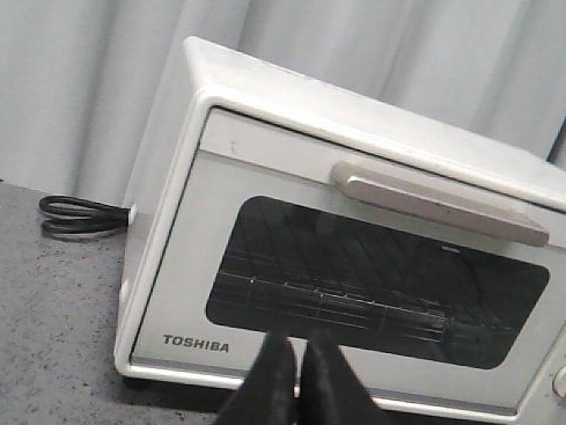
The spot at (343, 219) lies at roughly 33.2 centimetres from the camera.
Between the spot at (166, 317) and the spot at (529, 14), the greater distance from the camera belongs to the spot at (529, 14).
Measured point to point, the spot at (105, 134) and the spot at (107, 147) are 1.4 centimetres apart.
